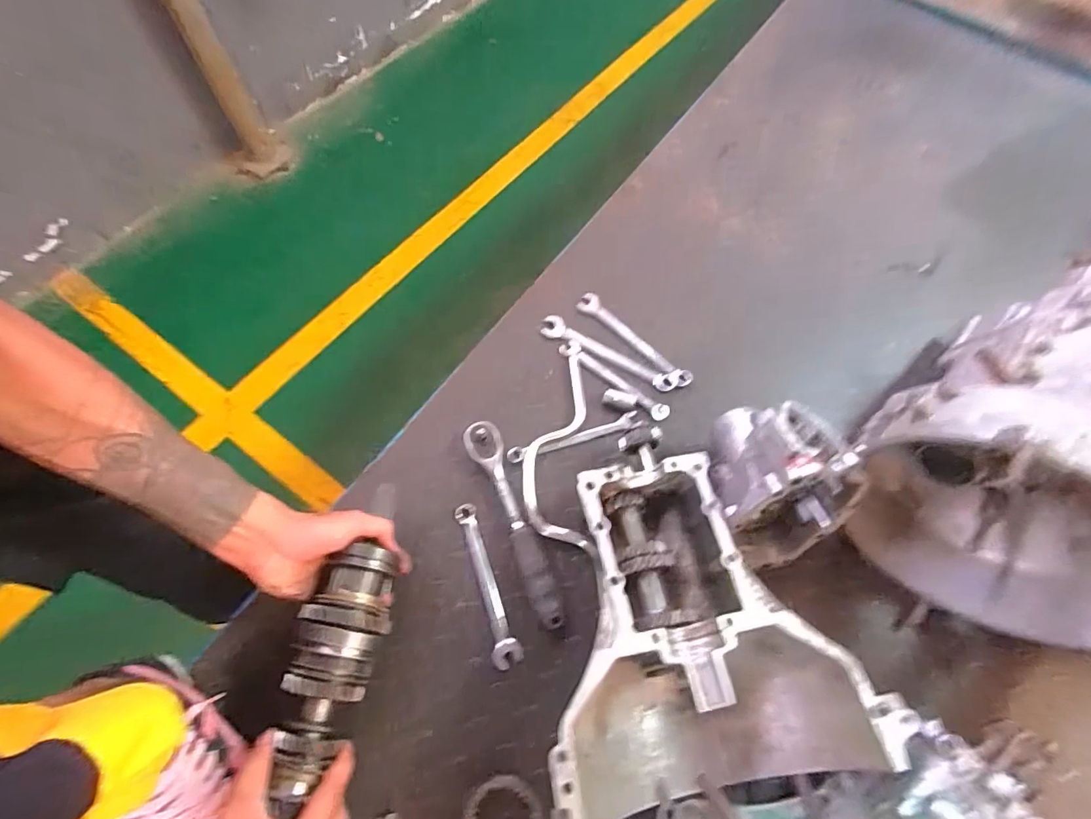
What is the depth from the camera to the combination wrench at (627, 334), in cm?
70.2
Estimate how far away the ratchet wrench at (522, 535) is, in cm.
58.4
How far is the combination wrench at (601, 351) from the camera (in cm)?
69.0
